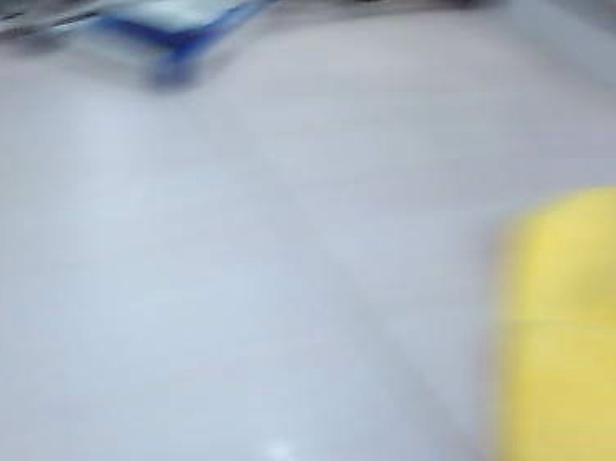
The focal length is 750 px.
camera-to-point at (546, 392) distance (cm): 31.9
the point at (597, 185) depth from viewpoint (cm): 48.5
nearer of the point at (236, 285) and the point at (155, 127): point at (236, 285)
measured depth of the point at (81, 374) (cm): 29.4
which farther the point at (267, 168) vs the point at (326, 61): point at (326, 61)
